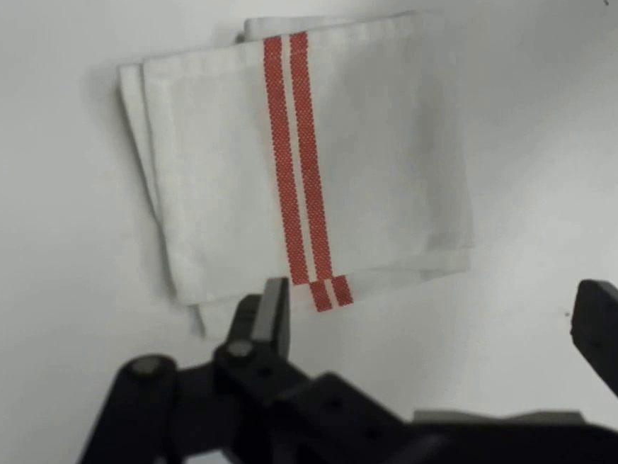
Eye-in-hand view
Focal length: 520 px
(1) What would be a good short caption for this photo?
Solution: Folded white cloth with red stripes
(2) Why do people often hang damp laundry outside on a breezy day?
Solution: Moving air carries moisture away, so the laundry dries faster.
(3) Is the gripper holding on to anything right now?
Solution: No, its dark jaws are spread apart with nothing gripped between them.
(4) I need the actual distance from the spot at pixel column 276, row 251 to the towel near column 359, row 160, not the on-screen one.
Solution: approx. 69 mm
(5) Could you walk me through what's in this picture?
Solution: A white cloth with two red stripes lies folded on a plain, pale surface. Dark gripper parts reach in from the bottom and right edges, and a greyish object is partly hidden behind them at the bottom.
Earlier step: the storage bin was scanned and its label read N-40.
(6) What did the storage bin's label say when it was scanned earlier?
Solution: The storage bin's label read N-40.
